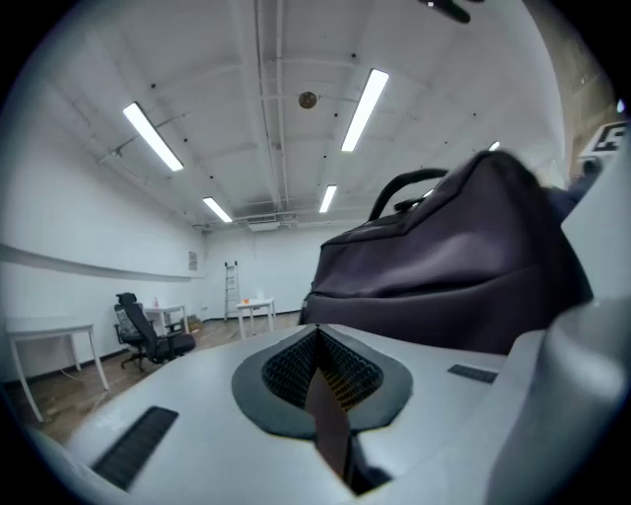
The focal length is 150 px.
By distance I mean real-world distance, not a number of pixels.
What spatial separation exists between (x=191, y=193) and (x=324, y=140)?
3277 millimetres

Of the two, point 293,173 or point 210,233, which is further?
point 210,233

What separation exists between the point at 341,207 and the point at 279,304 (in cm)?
361.1

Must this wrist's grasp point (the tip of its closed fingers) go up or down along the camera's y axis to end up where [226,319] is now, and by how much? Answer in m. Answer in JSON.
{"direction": "down", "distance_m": 2.015}

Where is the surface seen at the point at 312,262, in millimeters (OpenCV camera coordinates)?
(-131, 319, 4746)

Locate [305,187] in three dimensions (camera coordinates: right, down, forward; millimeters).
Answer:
(-314, -1858, 4059)

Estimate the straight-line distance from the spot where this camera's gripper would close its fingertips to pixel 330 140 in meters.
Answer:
3.42

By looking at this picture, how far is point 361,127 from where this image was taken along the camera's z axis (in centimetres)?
158.3

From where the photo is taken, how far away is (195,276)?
3.81m

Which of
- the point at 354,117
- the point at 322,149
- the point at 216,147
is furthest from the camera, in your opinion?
the point at 322,149

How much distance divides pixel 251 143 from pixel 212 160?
2.824 feet

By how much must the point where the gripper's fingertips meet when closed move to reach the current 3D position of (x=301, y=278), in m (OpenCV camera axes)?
(-0.474, 0.752, 4.498)

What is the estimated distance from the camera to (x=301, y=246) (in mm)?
4821

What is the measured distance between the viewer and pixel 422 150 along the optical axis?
2.93m

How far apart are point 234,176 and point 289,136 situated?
1503 mm

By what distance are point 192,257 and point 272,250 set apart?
251.0 centimetres

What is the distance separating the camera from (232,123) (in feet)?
5.68

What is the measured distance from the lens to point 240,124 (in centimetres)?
179.8

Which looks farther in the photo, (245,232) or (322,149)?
(245,232)

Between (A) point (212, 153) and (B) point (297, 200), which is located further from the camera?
(B) point (297, 200)

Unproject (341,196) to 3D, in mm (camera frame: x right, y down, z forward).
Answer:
(856, -1891, 4813)

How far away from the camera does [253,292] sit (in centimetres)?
436.7

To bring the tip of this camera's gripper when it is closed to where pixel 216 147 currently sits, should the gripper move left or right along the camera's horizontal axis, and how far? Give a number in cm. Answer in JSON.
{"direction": "left", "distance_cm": 178.5}

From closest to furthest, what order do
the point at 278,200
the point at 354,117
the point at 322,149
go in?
the point at 354,117, the point at 322,149, the point at 278,200

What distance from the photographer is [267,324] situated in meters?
3.56

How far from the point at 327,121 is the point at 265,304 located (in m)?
3.37

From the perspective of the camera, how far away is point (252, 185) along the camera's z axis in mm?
3394
